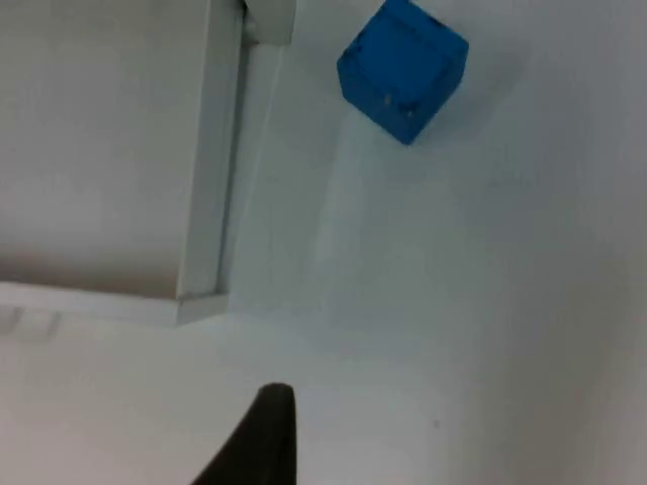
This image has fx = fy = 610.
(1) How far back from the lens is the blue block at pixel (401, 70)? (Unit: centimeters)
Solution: The camera is 30.7 centimeters from the blue block at pixel (401, 70).
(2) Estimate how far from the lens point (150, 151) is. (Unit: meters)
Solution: Approximately 0.372 meters.
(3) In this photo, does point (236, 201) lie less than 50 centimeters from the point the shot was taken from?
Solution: Yes
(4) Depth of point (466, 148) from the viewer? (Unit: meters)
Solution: Estimated at 0.348 meters.
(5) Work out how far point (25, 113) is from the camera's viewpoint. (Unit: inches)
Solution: 15.2 inches.
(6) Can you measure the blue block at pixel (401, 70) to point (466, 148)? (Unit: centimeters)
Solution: Roughly 6.6 centimeters.
